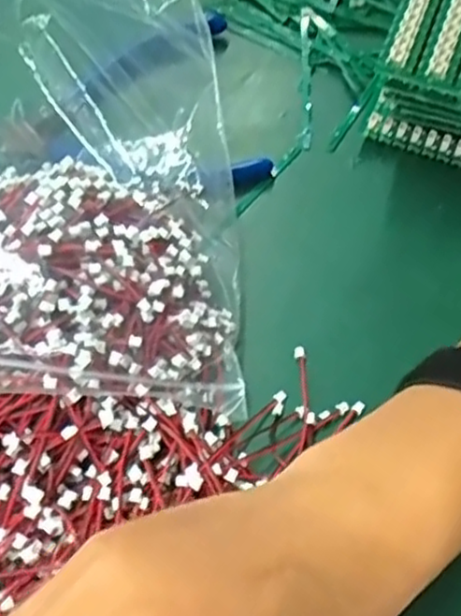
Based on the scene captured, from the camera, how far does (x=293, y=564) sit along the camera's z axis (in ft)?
0.587

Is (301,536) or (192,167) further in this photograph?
(192,167)

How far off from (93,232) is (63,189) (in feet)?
0.074

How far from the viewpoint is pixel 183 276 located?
0.985 ft

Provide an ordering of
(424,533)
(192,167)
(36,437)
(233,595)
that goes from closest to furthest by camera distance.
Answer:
(233,595)
(424,533)
(36,437)
(192,167)

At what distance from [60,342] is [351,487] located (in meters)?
0.127

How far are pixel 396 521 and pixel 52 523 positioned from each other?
0.131 metres

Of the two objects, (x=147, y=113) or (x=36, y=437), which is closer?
(x=36, y=437)

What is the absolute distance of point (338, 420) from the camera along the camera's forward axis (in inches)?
11.54

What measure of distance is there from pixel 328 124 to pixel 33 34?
14.8cm

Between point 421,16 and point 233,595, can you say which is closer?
point 233,595

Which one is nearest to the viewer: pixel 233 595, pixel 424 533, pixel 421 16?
pixel 233 595

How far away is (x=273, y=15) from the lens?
395 millimetres

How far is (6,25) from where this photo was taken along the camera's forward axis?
0.290 metres

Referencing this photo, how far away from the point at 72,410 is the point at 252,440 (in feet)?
0.238

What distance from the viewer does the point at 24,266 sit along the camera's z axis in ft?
0.905

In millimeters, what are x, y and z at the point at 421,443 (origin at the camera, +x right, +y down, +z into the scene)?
(58, 41, 209)

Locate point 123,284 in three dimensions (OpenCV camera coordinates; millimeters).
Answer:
(-42, -9, 286)

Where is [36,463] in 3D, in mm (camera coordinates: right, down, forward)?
(-71, 57, 264)

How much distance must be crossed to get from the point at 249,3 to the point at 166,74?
0.338 feet

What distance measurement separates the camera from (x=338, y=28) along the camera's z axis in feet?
1.272

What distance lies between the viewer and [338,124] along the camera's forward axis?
14.18 inches

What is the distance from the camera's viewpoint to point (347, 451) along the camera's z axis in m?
0.213
